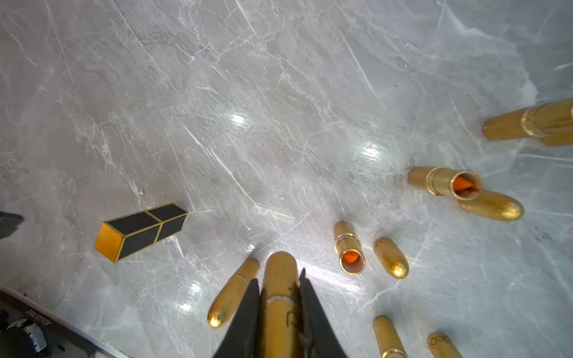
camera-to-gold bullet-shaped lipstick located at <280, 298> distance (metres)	0.077
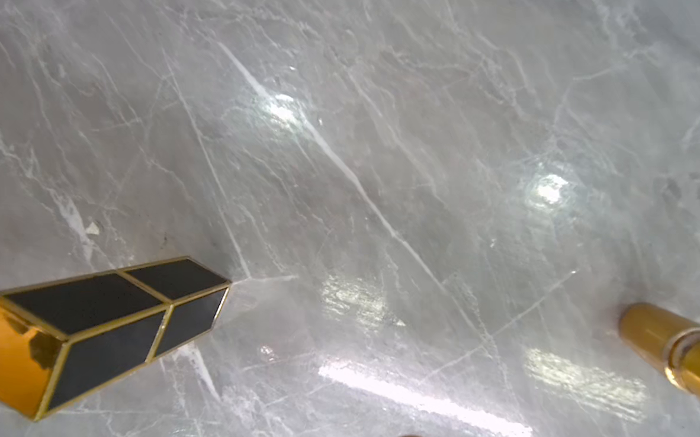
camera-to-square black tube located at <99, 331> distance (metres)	0.113
